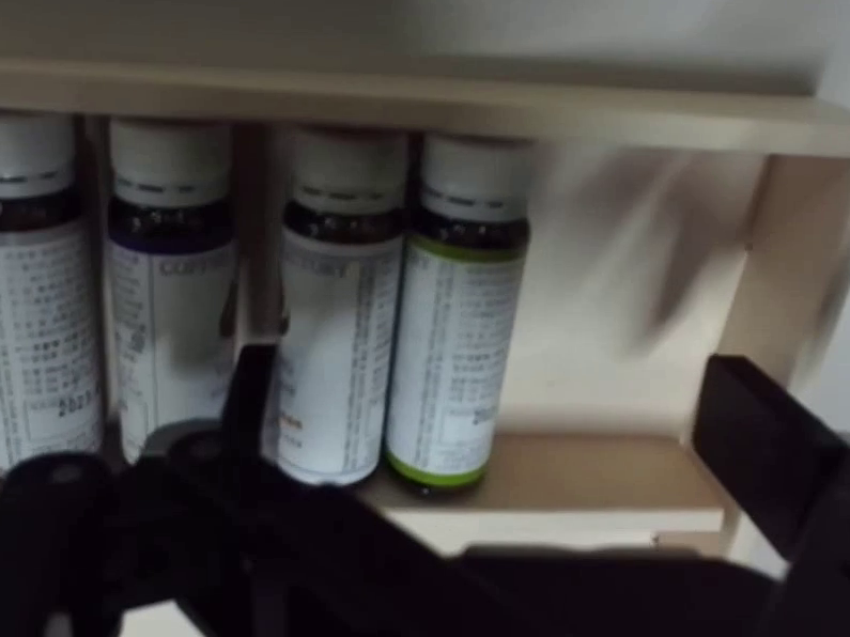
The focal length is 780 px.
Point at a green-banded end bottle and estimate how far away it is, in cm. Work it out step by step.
Location: (454, 362)
Edge pixels: (400, 305), (513, 321)
Size in the image = √((513 − 400)² + (321 − 305)²) = 114 px
Real size ≈ 2.3 cm
Distance = focal length × real size / size in the image = 780 × 2.3 / 114 = 15.7 cm
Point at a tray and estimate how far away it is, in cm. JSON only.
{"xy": [298, 92], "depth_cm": 13.0}
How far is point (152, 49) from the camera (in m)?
0.15
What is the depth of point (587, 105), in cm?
13.7
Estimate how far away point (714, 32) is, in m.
0.16
